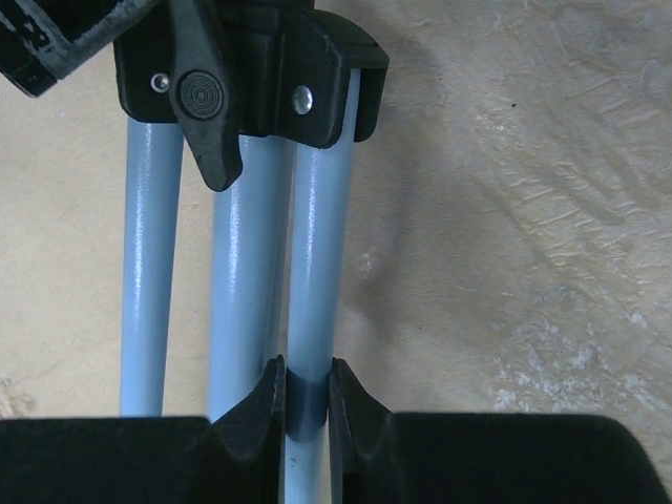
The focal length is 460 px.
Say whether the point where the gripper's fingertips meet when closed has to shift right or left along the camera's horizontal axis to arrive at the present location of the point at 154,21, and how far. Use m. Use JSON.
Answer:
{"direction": "left", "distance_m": 0.031}

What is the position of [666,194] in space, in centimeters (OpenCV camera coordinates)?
(9.2, -1.6, 13.0)

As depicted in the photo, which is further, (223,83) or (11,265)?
(11,265)

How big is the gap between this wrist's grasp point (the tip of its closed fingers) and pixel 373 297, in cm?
4.1

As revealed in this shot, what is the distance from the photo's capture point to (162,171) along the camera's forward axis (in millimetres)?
120

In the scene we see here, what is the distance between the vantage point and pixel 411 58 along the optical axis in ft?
0.480

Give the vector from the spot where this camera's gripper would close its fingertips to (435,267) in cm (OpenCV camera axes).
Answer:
(4.3, -3.2, 1.5)

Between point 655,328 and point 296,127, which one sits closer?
point 296,127

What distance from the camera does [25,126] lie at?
22.4cm

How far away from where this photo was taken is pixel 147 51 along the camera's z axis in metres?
0.101

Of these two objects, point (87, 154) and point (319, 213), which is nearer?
point (319, 213)

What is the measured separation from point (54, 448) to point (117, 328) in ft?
0.753

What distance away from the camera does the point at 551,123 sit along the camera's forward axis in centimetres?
13.6

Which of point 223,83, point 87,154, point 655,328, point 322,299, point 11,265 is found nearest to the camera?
point 223,83

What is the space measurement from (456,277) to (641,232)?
55 mm

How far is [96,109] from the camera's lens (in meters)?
0.203

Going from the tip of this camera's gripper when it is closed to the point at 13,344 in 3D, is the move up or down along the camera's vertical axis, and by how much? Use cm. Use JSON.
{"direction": "down", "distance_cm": 2.3}

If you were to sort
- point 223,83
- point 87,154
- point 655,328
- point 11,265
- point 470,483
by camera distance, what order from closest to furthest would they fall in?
point 470,483, point 223,83, point 655,328, point 87,154, point 11,265

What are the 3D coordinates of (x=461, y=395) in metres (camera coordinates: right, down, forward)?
(0.046, 0.053, 0.170)

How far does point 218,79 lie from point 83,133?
14.8 cm

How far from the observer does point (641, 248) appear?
13.5cm

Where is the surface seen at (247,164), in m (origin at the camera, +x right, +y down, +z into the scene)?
(-0.023, -0.023, 0.118)

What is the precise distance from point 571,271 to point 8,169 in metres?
0.273

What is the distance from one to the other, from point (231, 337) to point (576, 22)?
131 mm

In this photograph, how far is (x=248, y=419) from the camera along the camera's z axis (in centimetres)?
8.6

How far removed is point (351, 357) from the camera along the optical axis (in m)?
0.184

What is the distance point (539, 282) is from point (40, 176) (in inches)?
9.43
